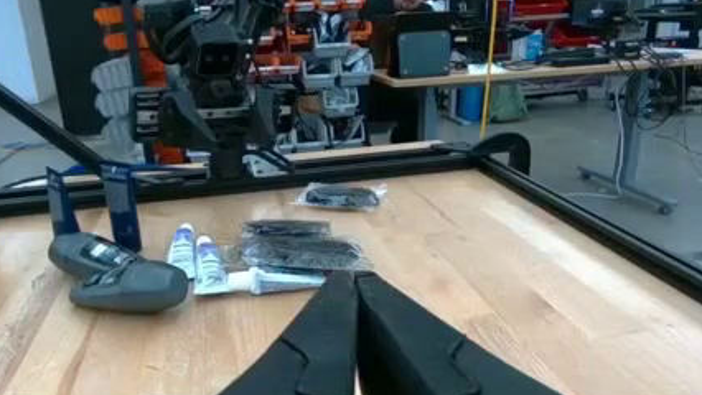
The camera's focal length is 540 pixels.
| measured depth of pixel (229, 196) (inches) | 29 |
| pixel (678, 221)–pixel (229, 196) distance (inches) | 105 |
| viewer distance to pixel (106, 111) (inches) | 109 |
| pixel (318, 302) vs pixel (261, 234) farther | pixel (261, 234) |
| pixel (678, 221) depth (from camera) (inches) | 108 |
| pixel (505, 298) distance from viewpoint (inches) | 18 |
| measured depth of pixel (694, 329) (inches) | 16 |
